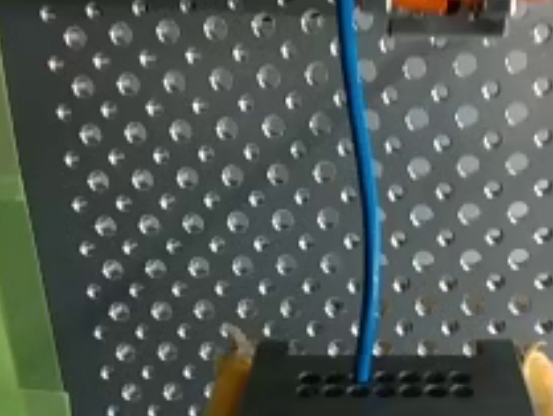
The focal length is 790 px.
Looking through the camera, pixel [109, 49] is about 34.6 centimeters away.
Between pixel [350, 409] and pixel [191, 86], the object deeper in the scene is pixel [191, 86].
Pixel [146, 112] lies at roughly 34.8 centimeters from the camera.
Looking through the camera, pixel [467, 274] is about 32.9 centimeters away.
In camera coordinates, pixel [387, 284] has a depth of 33.8 centimeters.
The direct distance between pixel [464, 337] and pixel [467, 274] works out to 2.9 centimeters.
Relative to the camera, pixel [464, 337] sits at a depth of 33.5 centimeters.
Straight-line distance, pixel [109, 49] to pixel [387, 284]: 15.1 centimeters.
